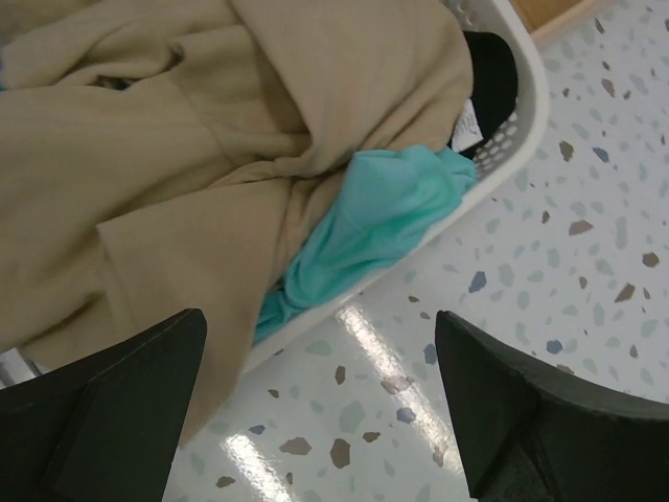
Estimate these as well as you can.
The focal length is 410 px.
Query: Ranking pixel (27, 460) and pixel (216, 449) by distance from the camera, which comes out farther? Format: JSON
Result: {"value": "pixel (216, 449)"}
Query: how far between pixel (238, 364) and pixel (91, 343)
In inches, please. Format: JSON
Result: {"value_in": 2.8}
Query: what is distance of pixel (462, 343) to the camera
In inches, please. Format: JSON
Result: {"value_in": 4.7}
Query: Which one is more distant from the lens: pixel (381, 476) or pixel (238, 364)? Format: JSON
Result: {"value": "pixel (381, 476)"}
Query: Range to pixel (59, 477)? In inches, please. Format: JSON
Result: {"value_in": 2.8}
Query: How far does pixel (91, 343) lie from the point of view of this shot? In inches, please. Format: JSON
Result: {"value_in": 7.7}
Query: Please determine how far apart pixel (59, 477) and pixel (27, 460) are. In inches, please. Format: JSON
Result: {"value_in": 0.4}
